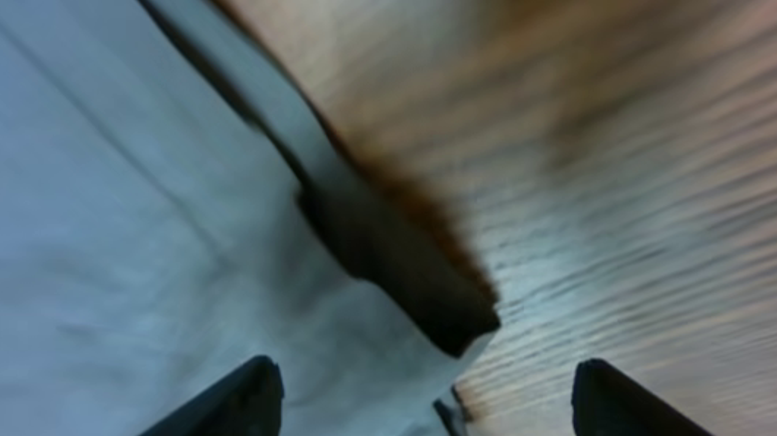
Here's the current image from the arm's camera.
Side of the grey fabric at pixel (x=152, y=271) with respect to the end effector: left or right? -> left
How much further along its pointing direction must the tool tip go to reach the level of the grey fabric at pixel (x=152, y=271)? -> 6.9 cm
